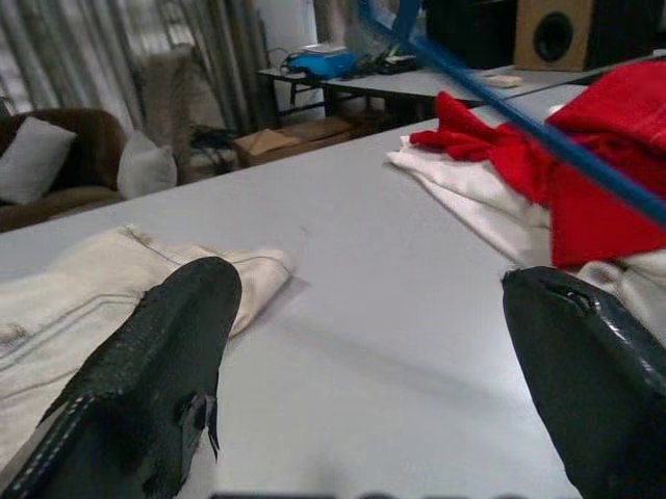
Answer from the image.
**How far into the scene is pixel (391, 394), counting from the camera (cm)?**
Pixel (391, 394) sits about 23.9 cm away.

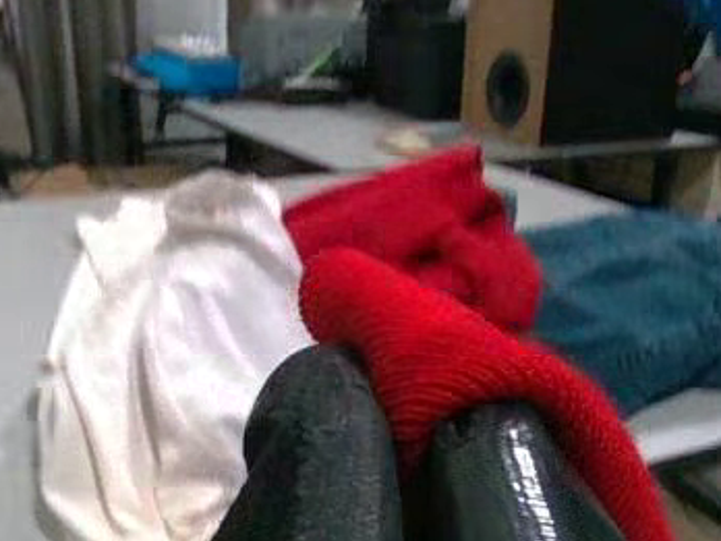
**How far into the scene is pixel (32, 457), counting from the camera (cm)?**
Pixel (32, 457) sits about 40.5 cm away.

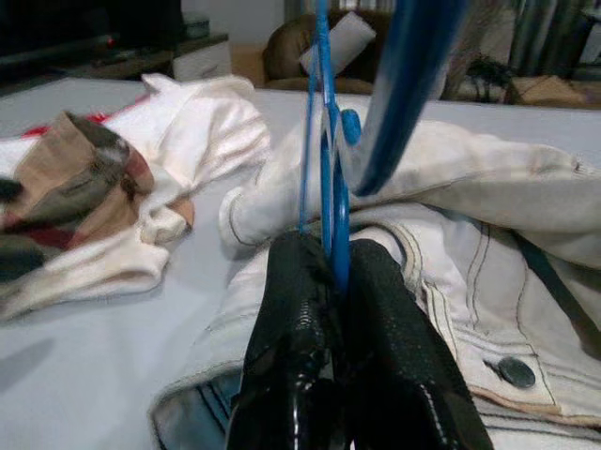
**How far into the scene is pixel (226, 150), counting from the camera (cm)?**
Pixel (226, 150) sits about 41.4 cm away.

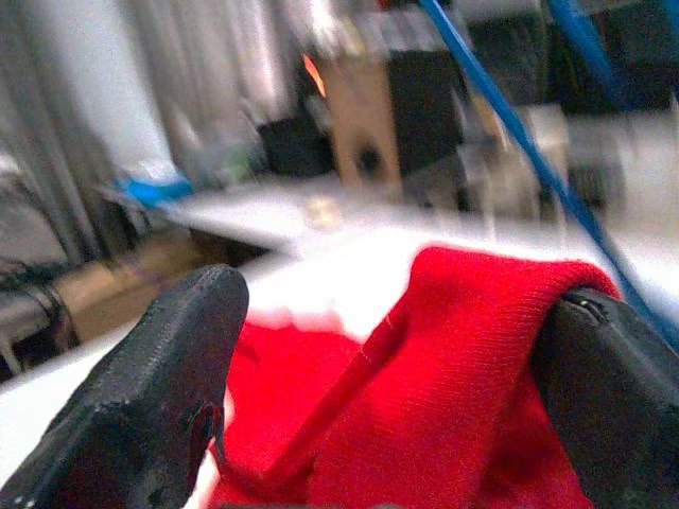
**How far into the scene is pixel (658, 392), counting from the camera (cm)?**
Pixel (658, 392) sits about 6.0 cm away.

